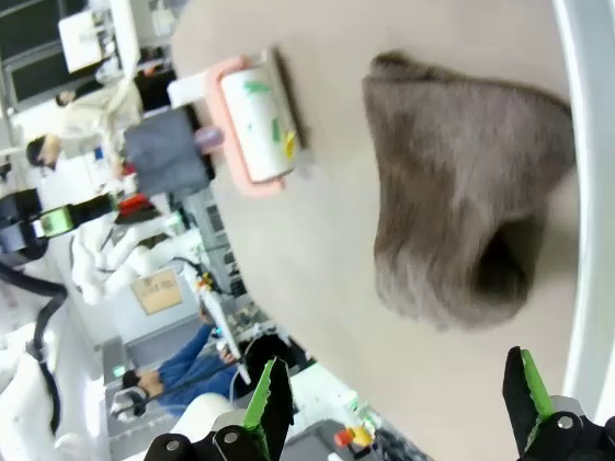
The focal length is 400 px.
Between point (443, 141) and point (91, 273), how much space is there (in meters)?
2.08

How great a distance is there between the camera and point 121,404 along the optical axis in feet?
6.37

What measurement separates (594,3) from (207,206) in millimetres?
2086

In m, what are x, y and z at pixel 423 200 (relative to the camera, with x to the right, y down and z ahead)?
(0.066, -0.017, 0.219)

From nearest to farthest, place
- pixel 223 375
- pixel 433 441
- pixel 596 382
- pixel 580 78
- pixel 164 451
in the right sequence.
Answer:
pixel 164 451
pixel 580 78
pixel 596 382
pixel 433 441
pixel 223 375

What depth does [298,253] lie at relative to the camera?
0.50m

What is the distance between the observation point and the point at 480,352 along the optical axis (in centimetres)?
25.6

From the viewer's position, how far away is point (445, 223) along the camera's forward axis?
0.20 meters

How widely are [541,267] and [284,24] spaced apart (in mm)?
282

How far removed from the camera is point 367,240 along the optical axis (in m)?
0.34

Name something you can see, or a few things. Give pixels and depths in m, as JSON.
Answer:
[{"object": "cloth", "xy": [467, 215], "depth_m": 0.185}]

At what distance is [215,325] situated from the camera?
248.2 centimetres

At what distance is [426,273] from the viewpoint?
0.20 metres

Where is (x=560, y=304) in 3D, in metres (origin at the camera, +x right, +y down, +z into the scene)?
(0.135, 0.039, 0.182)

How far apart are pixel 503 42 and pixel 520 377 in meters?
0.15

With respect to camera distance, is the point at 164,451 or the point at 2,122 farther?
the point at 2,122

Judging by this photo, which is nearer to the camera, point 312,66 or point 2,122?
point 312,66

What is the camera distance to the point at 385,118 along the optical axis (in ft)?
0.79
